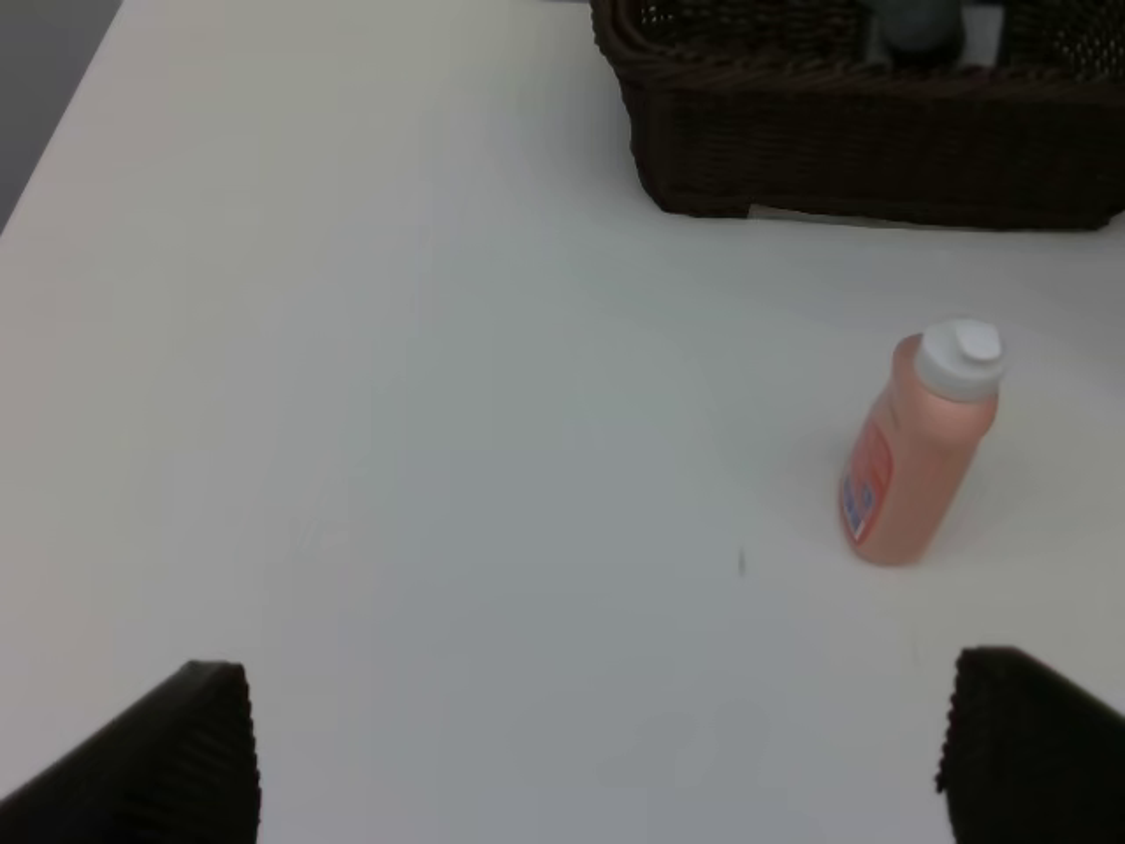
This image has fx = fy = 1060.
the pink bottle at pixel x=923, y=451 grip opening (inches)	1.5
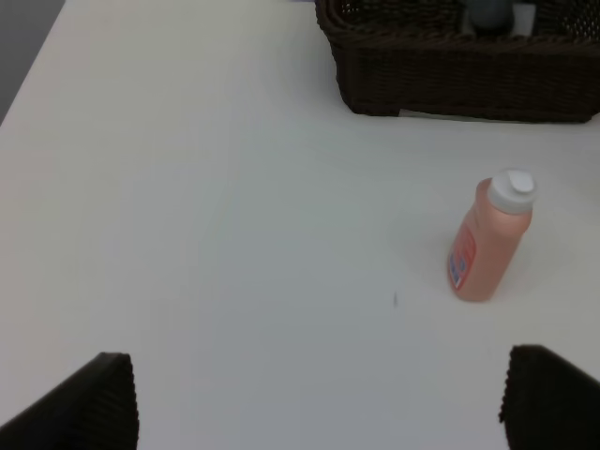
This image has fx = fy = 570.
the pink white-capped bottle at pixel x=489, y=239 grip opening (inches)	1.5
